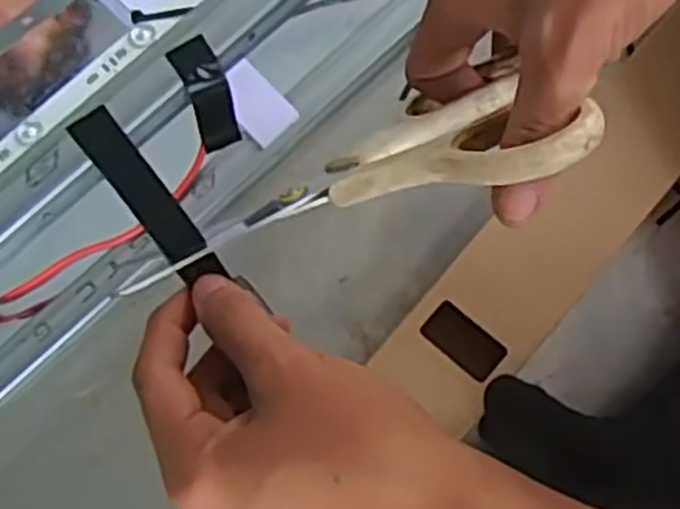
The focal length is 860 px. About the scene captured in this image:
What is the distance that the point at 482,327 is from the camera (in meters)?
0.42

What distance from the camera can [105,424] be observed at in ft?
1.42

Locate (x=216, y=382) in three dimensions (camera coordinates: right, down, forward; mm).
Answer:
(-44, 46, 308)

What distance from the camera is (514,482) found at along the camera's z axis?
24.9cm

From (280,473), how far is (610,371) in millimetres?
258

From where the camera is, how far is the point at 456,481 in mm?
244

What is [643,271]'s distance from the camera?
18.12 inches

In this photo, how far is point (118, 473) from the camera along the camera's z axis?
0.43 metres

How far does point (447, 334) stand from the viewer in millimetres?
421

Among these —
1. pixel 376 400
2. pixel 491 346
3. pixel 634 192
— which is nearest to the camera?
pixel 376 400

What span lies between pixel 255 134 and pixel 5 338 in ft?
0.53

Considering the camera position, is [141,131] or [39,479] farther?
[39,479]

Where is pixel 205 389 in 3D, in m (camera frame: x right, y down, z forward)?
(-0.048, 0.048, 0.305)

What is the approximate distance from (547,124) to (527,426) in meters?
0.16

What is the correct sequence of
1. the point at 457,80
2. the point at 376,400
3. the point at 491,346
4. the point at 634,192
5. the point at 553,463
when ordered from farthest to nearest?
the point at 634,192
the point at 491,346
the point at 553,463
the point at 457,80
the point at 376,400

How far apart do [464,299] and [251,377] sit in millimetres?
174

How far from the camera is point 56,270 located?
0.42 m

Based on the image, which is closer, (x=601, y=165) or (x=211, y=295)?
(x=211, y=295)

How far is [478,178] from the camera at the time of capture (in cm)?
27.3

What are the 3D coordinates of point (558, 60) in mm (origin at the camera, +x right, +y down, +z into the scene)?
(66, -59, 266)

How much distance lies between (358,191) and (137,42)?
0.680 ft

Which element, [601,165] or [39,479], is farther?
[601,165]

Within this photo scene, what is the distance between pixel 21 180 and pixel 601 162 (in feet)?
1.03
